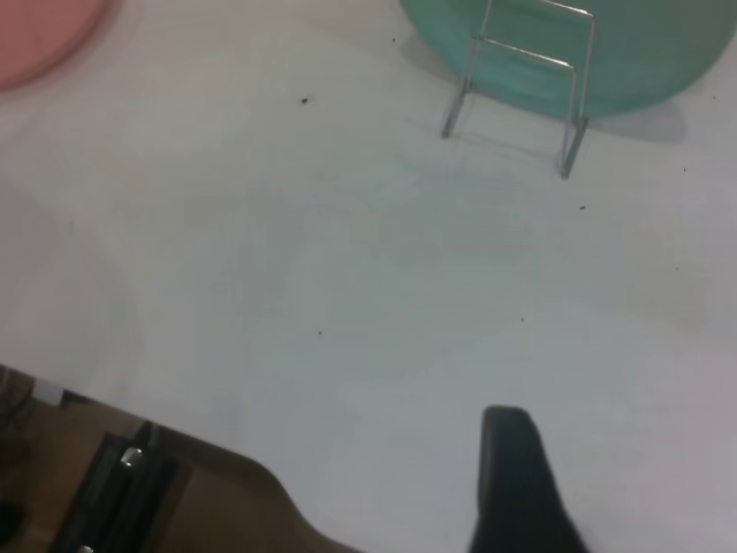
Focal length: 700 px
please estimate depth for pixel <453, 432>
In inches, please. No need to be exact.
16 inches

distance pixel <453, 432> and pixel <476, 353>
In inches, please. No need to be exact.
2 inches

distance from camera to pixel <476, 353>, in inches? No need to be exact.
17 inches

From the camera's viewpoint, is pixel <471, 453> closer in than pixel <395, 86>? (Y/N)
Y

How far is pixel <734, 466> from me, looking through this camera, in inches? No need to be exact.
15 inches

what is distance of pixel <667, 92> to the camera
In inches, please. No need to be exact.
17 inches

What depth would a depth sensor at the camera report for pixel <489, 269>, in inches? No need to be exact.
18 inches

